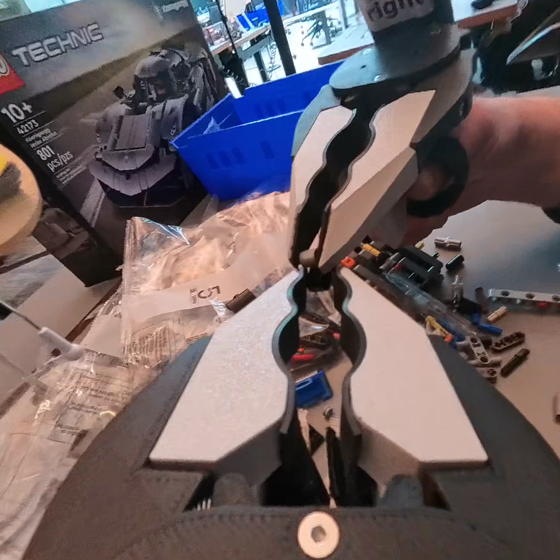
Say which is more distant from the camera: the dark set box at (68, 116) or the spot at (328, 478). dark set box at (68, 116)
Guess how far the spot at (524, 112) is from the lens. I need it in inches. 7.5
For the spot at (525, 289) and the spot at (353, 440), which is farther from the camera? spot at (525, 289)
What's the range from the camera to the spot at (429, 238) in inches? 12.5
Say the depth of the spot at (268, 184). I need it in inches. 18.6
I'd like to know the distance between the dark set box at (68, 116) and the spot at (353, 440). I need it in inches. 19.1
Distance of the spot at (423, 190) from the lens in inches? 6.5
